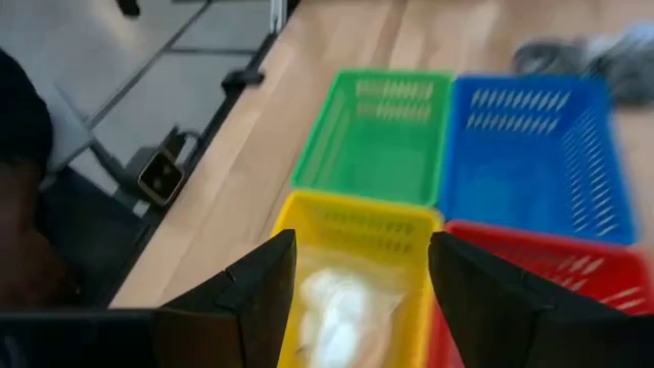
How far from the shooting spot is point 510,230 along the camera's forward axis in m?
0.203

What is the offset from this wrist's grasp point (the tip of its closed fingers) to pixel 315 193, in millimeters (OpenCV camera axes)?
(-20, -13, 138)

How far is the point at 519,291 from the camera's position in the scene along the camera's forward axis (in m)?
0.065

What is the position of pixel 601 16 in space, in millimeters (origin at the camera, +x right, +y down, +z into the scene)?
(325, -202, 393)

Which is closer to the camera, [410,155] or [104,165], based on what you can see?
[410,155]

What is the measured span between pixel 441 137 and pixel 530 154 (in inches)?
4.01

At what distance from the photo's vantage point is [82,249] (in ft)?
1.799

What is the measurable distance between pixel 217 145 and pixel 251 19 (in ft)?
0.902

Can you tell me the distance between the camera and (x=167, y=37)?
6.930 feet

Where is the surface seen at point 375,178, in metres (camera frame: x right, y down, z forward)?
(0.045, -0.008, 0.316)

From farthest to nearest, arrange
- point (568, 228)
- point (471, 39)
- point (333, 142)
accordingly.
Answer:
1. point (471, 39)
2. point (333, 142)
3. point (568, 228)

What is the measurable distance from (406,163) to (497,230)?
129mm

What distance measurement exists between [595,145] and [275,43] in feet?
1.331

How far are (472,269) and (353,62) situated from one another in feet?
1.283

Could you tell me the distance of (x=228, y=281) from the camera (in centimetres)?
7.0

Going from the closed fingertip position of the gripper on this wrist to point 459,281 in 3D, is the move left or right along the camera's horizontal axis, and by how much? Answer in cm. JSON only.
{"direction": "right", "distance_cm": 2.3}

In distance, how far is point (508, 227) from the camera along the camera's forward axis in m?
0.265

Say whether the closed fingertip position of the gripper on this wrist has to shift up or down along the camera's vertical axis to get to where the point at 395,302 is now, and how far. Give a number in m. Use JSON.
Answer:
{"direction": "down", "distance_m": 0.057}

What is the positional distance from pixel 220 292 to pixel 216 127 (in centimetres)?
36.7

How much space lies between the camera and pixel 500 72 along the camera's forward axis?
370 mm

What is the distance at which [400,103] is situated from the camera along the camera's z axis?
33.5 centimetres

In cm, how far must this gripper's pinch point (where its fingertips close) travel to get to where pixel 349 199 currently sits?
12.8

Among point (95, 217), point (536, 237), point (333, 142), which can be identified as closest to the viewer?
point (536, 237)

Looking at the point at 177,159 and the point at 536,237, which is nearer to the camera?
the point at 536,237

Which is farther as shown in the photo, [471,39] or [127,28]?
[127,28]

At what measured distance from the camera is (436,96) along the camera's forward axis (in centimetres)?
31.3

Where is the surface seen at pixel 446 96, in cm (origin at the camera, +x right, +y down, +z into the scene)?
(10.8, -8.2, 30.4)
